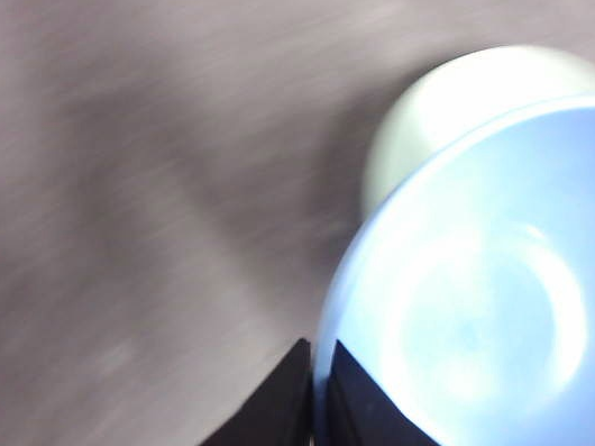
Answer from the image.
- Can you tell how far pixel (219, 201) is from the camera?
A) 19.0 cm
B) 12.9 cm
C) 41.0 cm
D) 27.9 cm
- D) 27.9 cm
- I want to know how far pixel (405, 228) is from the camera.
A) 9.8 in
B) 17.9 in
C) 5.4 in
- C) 5.4 in
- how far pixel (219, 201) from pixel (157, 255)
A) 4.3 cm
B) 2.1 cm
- A) 4.3 cm
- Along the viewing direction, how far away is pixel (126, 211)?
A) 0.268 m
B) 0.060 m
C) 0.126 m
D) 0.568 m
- A) 0.268 m
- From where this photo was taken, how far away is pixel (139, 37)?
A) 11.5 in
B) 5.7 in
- A) 11.5 in
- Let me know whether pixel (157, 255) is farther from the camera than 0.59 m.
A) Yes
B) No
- B) No
